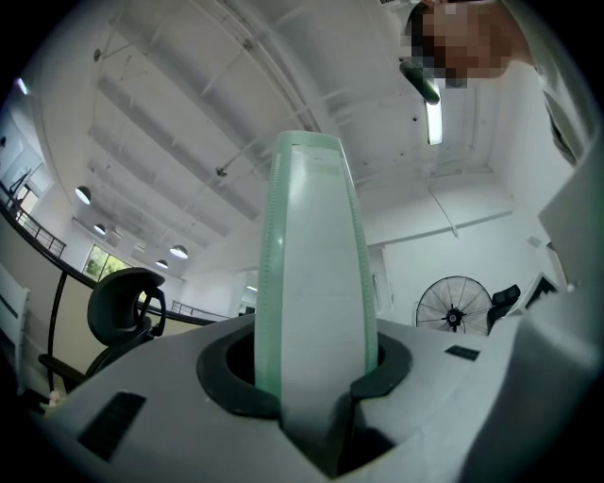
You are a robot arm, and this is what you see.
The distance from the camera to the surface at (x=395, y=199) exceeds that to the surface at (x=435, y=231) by 0.5 metres.
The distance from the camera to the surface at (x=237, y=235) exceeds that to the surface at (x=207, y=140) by 2.0 metres.
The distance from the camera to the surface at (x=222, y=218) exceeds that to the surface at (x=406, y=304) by 2.5 metres.
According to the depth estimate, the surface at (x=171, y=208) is 3.2 metres from the camera.
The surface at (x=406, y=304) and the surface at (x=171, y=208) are 5.7 metres apart.
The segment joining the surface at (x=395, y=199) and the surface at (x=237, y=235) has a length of 4.0 metres.
